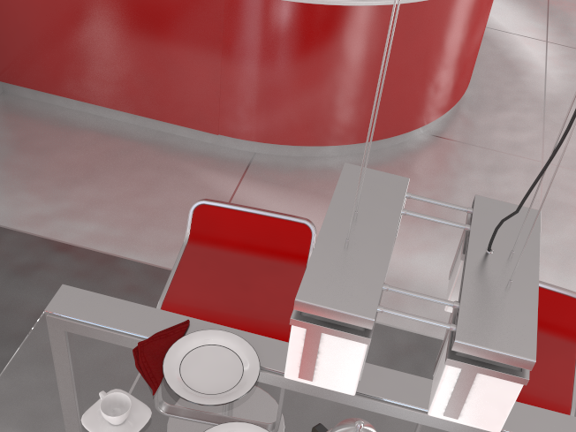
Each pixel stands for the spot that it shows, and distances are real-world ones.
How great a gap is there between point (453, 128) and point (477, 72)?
2.34 ft

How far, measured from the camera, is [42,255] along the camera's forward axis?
3388 millimetres

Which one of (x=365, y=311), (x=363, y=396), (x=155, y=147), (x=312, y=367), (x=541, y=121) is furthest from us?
(x=541, y=121)

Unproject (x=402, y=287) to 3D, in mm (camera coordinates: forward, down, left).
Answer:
(3444, 317, -508)

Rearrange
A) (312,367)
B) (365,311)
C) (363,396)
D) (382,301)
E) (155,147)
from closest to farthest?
1. (365,311)
2. (312,367)
3. (363,396)
4. (382,301)
5. (155,147)

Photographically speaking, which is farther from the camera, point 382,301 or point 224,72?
point 224,72

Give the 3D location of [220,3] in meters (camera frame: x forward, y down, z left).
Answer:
(3.57, -0.94, 0.29)

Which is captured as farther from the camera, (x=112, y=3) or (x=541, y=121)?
(x=541, y=121)

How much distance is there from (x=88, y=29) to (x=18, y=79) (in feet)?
1.81

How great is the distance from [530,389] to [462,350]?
133cm

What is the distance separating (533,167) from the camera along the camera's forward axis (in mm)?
4256

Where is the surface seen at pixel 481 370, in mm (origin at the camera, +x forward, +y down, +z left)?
(943, 190, -238)

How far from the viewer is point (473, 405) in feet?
3.24

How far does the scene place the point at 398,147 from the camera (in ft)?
14.0

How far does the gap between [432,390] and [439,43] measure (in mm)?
3136

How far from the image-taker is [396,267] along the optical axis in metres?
3.54

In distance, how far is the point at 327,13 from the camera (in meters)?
3.55

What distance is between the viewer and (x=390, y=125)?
410cm

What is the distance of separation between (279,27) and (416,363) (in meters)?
1.61

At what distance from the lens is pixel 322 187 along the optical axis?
12.9 ft

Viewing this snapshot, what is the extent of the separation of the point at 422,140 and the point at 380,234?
11.1ft

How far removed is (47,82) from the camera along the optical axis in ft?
13.5
